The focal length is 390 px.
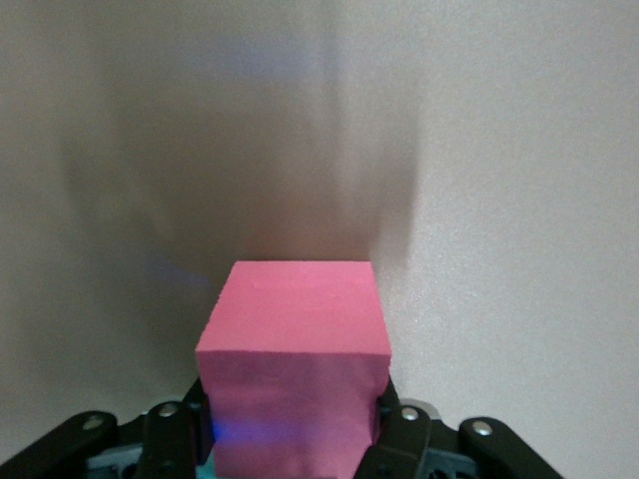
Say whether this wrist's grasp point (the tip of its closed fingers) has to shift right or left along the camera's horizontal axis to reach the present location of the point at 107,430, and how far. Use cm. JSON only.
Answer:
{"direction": "left", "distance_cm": 4.8}

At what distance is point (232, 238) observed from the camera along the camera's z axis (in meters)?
0.17

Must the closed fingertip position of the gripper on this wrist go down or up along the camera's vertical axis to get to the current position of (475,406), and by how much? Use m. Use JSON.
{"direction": "down", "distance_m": 0.019}

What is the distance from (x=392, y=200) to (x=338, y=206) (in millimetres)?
22

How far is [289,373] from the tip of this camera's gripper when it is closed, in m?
0.05

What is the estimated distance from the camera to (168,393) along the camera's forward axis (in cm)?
20.2

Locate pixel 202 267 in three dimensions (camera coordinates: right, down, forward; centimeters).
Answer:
(-5.4, 1.1, 17.4)

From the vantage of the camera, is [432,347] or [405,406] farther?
[432,347]

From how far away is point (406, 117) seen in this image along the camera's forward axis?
146 mm

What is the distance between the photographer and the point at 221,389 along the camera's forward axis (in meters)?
0.12

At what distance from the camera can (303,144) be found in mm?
152

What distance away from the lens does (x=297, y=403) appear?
120 millimetres

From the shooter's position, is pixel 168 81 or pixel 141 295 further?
pixel 141 295

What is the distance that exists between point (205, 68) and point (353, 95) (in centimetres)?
5.7

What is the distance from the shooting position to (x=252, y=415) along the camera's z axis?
12.2 cm

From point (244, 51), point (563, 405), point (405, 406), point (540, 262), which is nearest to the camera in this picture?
point (405, 406)

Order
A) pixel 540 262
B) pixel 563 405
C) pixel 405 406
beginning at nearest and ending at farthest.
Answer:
pixel 405 406
pixel 540 262
pixel 563 405

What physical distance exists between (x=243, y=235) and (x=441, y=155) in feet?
0.29

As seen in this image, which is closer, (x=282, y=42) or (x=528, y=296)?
(x=282, y=42)

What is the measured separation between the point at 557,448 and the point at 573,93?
0.570 feet

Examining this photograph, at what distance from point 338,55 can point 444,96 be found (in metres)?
0.04

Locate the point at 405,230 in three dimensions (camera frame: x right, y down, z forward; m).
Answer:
(0.035, -0.006, 0.162)

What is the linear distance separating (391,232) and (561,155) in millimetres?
71

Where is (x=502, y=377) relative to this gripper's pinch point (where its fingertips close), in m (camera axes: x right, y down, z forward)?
(0.097, 0.002, 0.021)

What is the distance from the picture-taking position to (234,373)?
116 mm

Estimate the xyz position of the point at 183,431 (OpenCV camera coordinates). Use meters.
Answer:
(-0.037, 0.050, 0.102)

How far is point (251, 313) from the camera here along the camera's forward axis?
0.425ft
